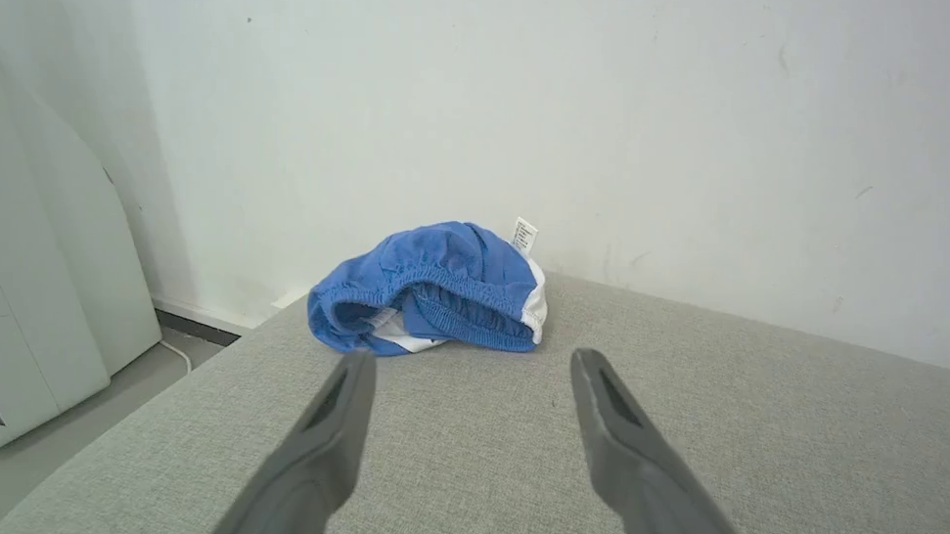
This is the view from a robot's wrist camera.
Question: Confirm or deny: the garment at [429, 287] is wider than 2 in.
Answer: yes

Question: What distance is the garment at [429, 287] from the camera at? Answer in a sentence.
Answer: The garment at [429, 287] sits 0.35 m from the camera.

